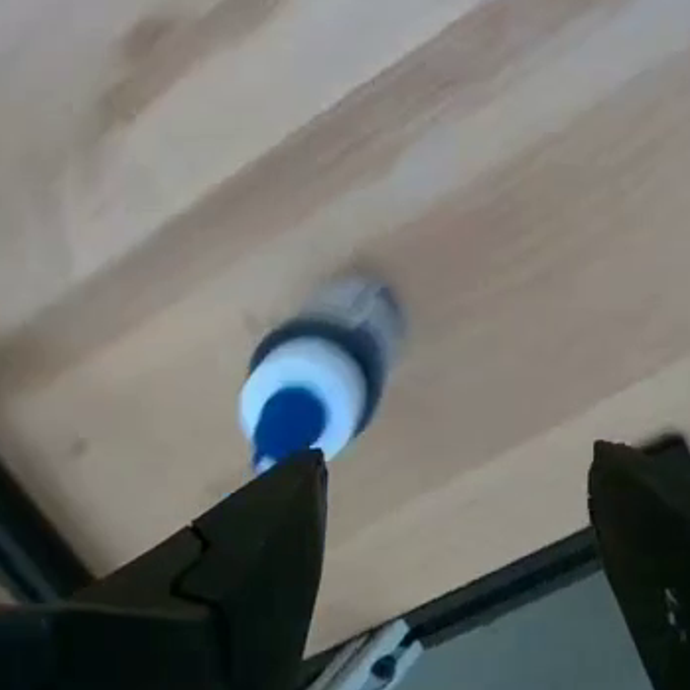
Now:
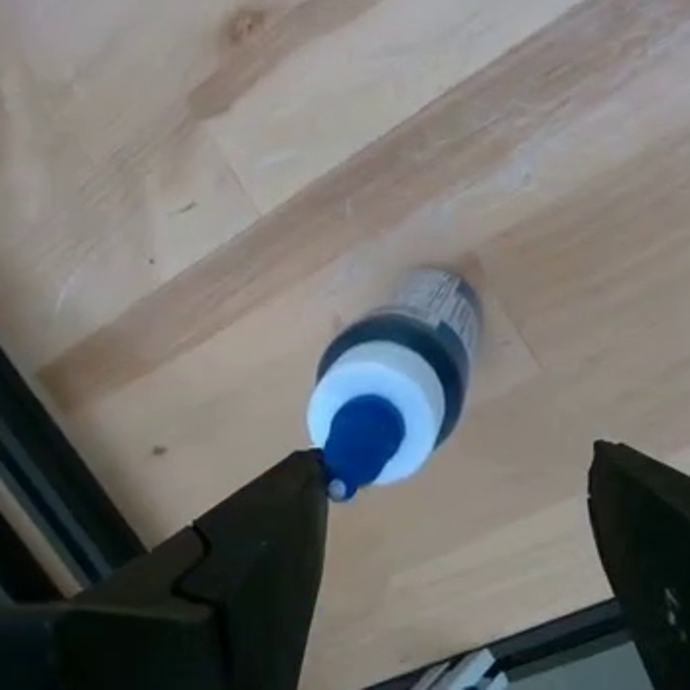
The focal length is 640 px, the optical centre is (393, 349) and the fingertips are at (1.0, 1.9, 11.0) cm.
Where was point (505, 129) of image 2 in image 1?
[395, 134]
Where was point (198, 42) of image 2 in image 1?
[106, 49]
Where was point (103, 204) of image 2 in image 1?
[14, 202]
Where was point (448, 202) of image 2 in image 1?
[349, 201]
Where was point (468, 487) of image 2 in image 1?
[384, 466]
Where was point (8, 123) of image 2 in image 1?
out of view
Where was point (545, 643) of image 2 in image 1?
[454, 610]
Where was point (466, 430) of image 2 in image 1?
[383, 416]
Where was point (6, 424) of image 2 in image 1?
out of view
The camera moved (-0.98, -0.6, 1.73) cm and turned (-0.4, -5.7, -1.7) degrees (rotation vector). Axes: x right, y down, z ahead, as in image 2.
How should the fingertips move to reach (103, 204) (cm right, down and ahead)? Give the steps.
Match in image 1: (14, 202)
Lens distortion: small
Without the rotation = (14, 202) rotated by (0.4, 5.7, 1.7) degrees = (99, 195)
Parallax in y = 195 - 204 = -9 px, too small to triangulate
Depth ~ 23.1 cm
Right of the camera = (x - centre x) * depth / focal length = (103 - 393) * 23.1 / 640 = -10.5 cm
Down from the camera = (y - centre y) * depth / focal length = (204 - 349) * 23.1 / 640 = -5.2 cm
Offset = (right, down, depth) - fingertips = (-10.5, -5.2, 23.1) - (1.0, 1.9, 11.0) = (-11.5, -7.1, 12.1) cm
Between the fingers? no
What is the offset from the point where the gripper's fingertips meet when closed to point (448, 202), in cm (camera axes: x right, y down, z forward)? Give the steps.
Match in image 1: (349, 201)
Lens distortion: small
Without the rotation = (349, 201) rotated by (0.4, 5.7, 1.7) degrees = (417, 196)
Parallax in x = 417 - 448 = -31 px
Pixels from centre = 417 - 393 = 24 px
Depth = (focal length * move right - pixels from centre * move ahead) / parallax = (640 * (-0.98) - 24 * 1.73) / (-31) = (-627.2 - 41.52) / (-31) = -668.72 / (-31) = 21.6 cm
Right of the camera = (x - centre x) * depth / focal length = (448 - 393) * 21.6 / 640 = 1.9 cm
Down from the camera = (y - centre y) * depth / focal length = (202 - 349) * 21.6 / 640 = -5.0 cm
Offset = (right, down, depth) - fingertips = (1.9, -5.0, 21.6) - (1.0, 1.9, 11.0) = (0.9, -6.9, 10.6) cm
Between the fingers? no
